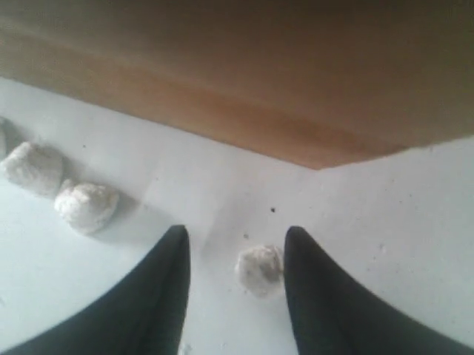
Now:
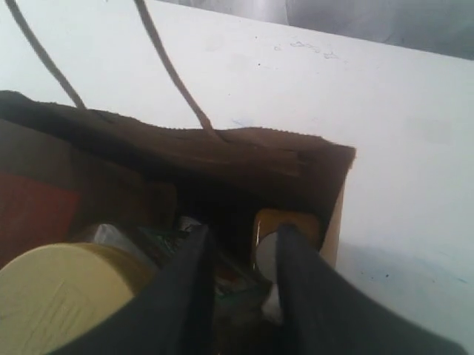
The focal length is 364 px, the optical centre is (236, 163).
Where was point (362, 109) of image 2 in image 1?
out of view
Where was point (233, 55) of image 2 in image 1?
out of view
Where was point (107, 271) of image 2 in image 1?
out of view
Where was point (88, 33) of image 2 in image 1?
out of view
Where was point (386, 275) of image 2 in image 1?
out of view
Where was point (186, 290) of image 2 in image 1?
on the gripper
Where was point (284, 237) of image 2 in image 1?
on the gripper
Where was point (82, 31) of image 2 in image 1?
out of view
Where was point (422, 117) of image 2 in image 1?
out of view
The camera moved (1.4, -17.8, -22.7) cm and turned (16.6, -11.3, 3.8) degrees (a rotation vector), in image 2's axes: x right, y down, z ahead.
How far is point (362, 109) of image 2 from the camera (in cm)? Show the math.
Same point in image 1: out of view, so can't triangulate
Estimated depth ≈ 45.8 cm
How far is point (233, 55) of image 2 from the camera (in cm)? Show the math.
Same point in image 1: out of view, so can't triangulate
Estimated depth ≈ 52.0 cm
